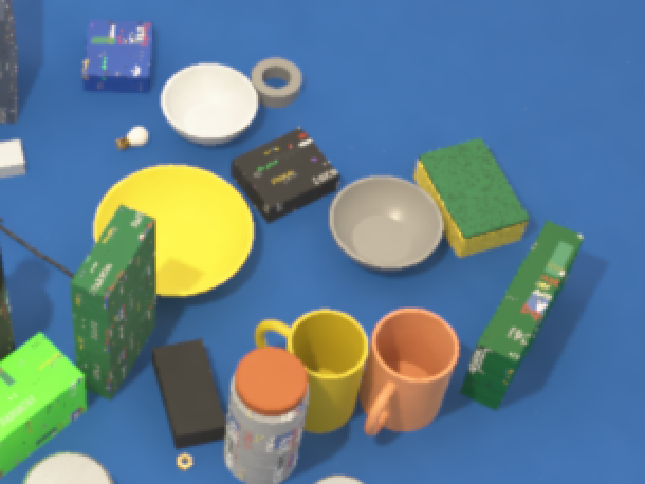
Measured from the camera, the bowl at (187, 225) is 151 cm away.
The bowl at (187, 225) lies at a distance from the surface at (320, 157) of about 16 cm.
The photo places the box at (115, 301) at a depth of 127 cm.
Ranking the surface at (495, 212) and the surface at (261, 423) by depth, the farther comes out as the surface at (495, 212).
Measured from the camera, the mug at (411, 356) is 143 cm away.
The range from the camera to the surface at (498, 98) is 165 cm.
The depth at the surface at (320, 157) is 155 cm.
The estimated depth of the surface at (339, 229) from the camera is 151 cm.
